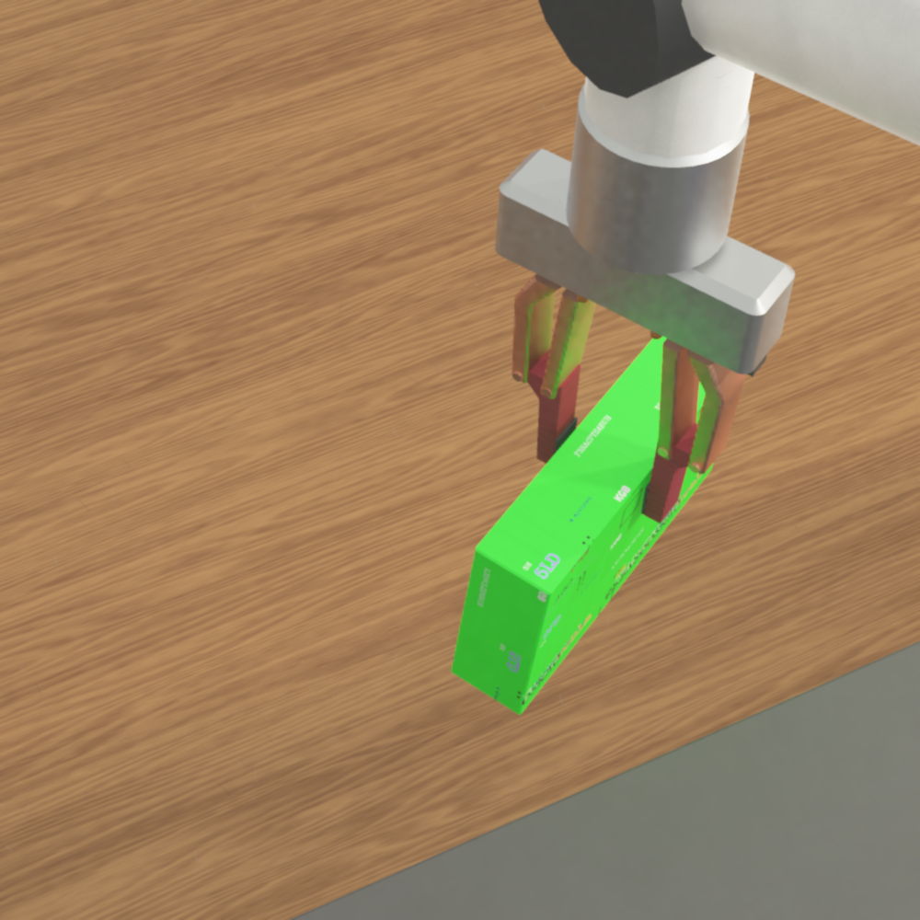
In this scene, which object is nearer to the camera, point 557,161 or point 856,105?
point 856,105

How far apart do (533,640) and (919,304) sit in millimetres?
1629

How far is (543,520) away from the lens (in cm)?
92.1

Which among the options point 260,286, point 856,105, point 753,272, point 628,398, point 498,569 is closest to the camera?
point 856,105

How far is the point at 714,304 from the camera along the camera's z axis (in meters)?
0.840

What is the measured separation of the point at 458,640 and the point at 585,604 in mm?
59

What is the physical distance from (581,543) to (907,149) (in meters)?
1.818

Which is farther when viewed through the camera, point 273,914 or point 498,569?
point 273,914

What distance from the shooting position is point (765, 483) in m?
2.307

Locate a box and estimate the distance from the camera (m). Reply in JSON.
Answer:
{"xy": [566, 543], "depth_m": 0.915}

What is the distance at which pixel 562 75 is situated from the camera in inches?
106.81

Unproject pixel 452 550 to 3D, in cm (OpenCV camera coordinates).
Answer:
(-0.8, 9.2, 225.6)

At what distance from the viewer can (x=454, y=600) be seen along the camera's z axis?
2217mm

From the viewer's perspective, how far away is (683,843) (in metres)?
0.985

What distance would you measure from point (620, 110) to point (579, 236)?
69 mm

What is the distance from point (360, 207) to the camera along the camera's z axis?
2572 mm

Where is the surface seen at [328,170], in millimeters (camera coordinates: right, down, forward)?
(-154, -340, 2611)

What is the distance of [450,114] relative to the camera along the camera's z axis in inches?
105.15
